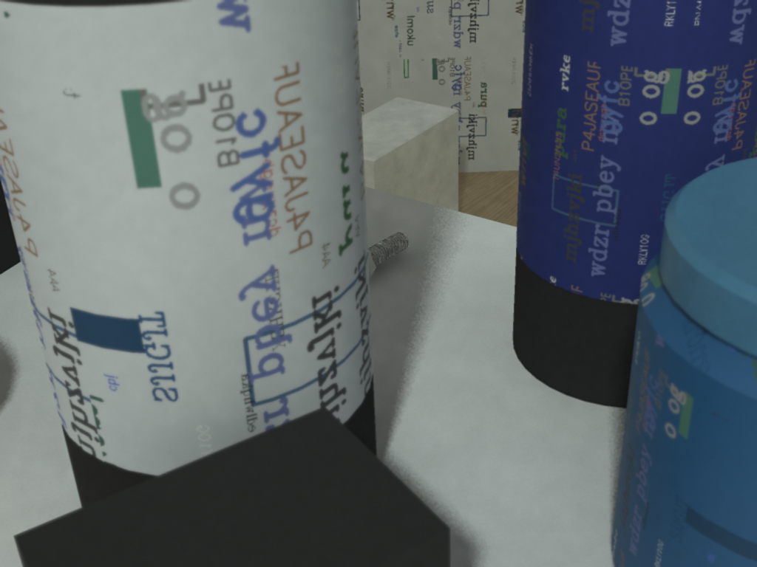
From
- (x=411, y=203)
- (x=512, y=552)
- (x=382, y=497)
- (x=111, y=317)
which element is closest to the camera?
(x=382, y=497)

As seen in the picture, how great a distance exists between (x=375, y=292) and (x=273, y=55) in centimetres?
20.1

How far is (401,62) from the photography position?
2595 mm

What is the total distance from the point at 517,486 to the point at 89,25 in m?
0.181

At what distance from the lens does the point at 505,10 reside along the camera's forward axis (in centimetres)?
253.1

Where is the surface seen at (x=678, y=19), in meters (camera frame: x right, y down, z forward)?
(0.078, -0.069, 0.263)

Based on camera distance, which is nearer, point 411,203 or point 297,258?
point 297,258

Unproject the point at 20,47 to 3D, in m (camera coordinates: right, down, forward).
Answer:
(-0.070, -0.046, 0.197)

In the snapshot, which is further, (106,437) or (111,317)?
(106,437)

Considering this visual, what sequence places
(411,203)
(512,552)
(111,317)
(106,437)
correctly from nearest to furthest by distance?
(111,317)
(106,437)
(512,552)
(411,203)

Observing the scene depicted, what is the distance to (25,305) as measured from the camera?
0.397 metres

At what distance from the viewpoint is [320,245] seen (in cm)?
23.1

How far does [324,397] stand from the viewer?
9.87 inches

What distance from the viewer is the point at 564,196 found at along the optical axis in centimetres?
30.2

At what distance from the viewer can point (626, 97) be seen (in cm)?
27.6

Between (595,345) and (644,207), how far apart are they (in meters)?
0.051

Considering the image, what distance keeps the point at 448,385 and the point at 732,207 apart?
0.467 ft

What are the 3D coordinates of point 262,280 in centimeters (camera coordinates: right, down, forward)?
(-2.6, -0.1, 22.4)

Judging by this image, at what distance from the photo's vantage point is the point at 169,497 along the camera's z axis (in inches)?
8.11

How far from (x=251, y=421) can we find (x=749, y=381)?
0.113m

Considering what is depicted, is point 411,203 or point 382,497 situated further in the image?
point 411,203

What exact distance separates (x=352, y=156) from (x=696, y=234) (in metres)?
0.080

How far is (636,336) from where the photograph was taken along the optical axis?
0.760 ft
